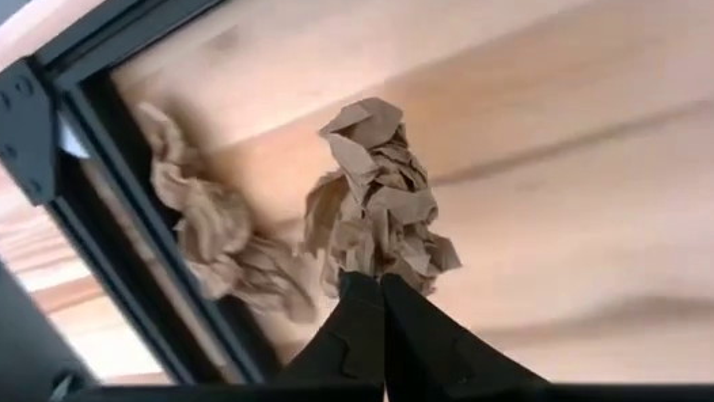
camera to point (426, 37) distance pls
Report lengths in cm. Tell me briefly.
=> Somewhere near 16.3 centimetres.
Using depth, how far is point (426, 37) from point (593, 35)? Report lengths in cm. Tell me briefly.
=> approx 5.5 centimetres
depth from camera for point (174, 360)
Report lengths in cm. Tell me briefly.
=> 26.8 centimetres.
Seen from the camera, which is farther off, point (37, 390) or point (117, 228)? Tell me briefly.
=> Looks like point (37, 390).
